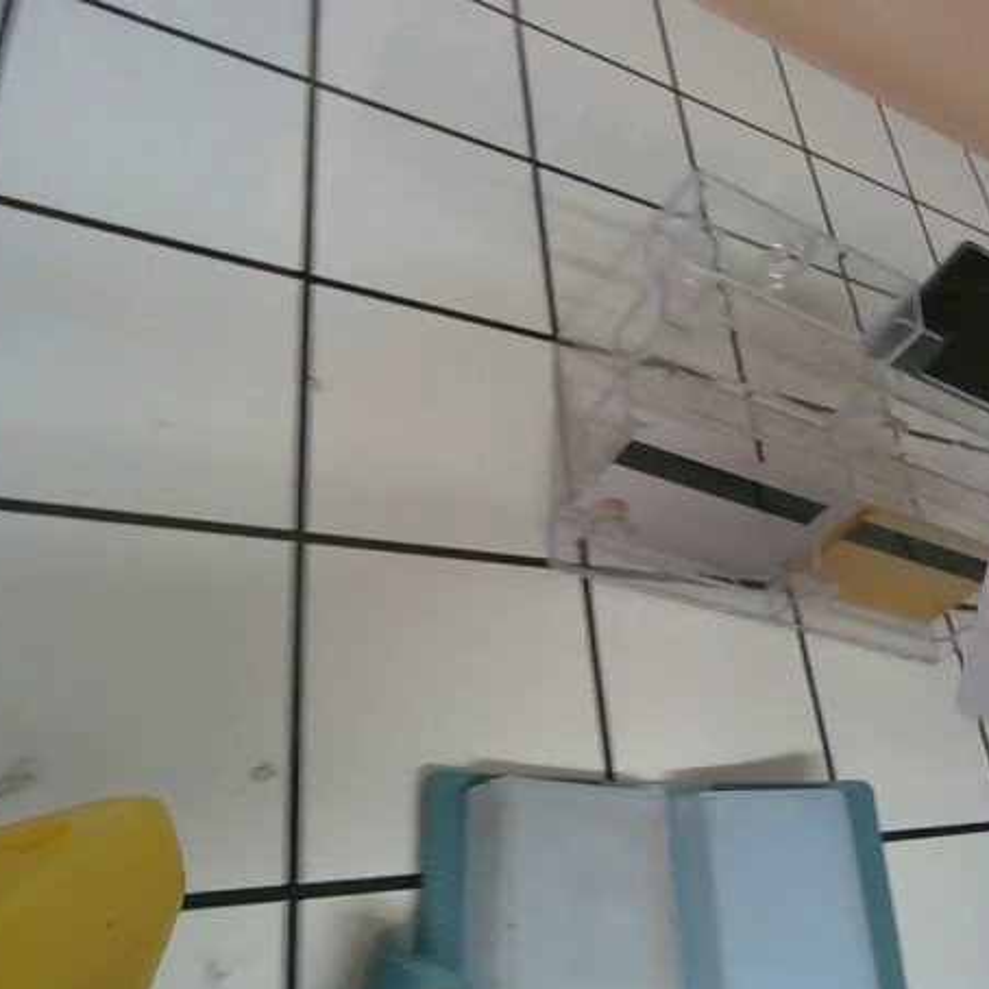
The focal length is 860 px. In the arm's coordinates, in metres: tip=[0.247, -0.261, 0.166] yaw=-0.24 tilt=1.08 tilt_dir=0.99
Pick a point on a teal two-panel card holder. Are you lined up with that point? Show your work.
Teal two-panel card holder: at (597, 913)
Spot straight below the gripper: (262, 935)
Error right in the image ≈ 0.089 m
Error up in the image ≈ 0.008 m
Image right, in the arm's axes = (cos(yaw), sin(yaw)) = (cos(-0.24), sin(-0.24)) = (0.971, -0.238)
Image up, in the arm's axes = (-sin(yaw), cos(yaw)) = (0.238, 0.971)
Move = error right × image right + error up × image up = 0.089 × (0.971, -0.238) + 0.008 × (0.238, 0.971) = (0.088, -0.013) m
Target = tip + move = (0.247, -0.261) + (0.088, -0.013) = (0.335, -0.274) m
Distance to move = √(0.088² + (-0.013)²) = 0.089 m
Lined up (within 0.02 m)? 0.089 ≥ 0.02, so no
